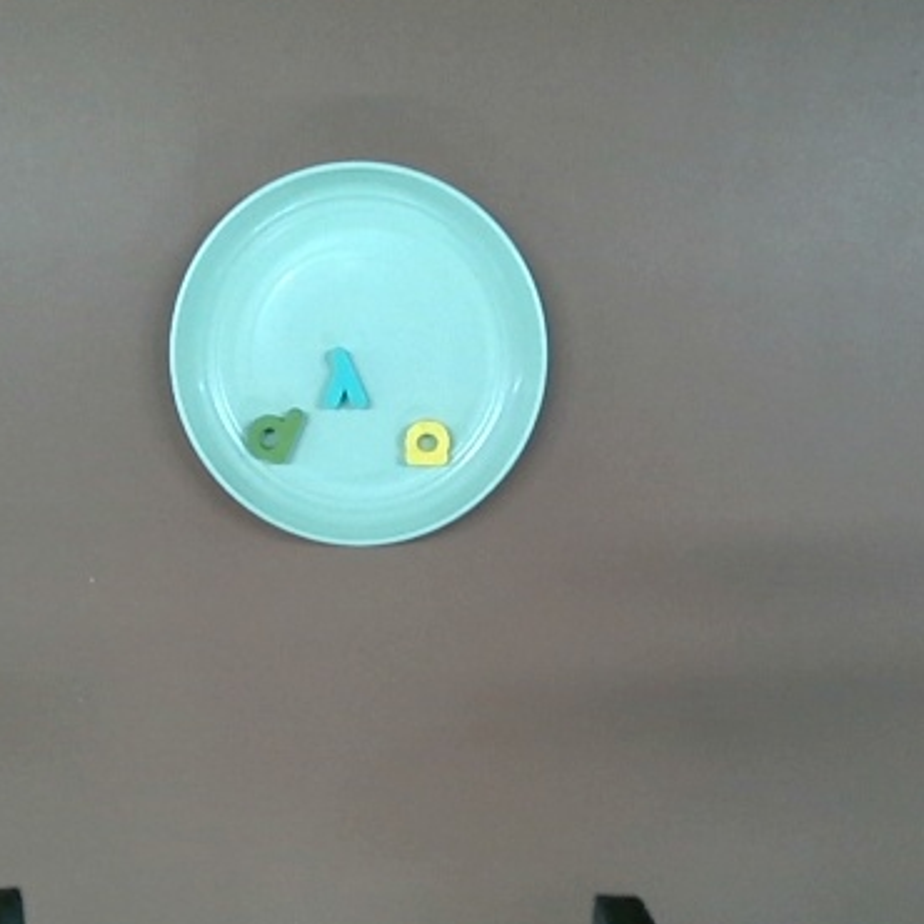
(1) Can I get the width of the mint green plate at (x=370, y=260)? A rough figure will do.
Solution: approx. 20 centimeters
